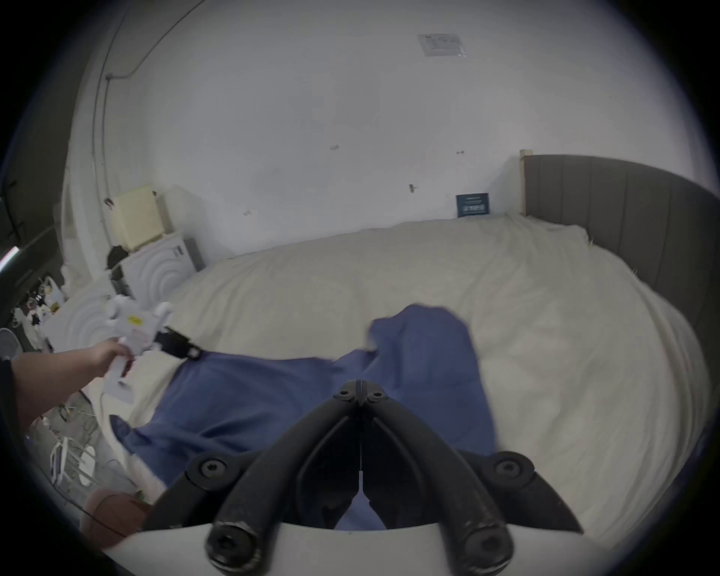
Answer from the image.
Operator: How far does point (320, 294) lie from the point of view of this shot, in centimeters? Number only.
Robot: 52.6
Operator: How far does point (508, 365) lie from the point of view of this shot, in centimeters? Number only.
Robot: 23.5
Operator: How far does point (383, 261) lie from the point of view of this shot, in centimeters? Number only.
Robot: 62.4
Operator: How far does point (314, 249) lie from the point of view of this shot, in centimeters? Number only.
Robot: 90.4
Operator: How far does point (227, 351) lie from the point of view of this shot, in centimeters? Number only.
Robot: 39.2
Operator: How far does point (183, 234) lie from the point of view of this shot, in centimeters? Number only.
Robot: 132.8
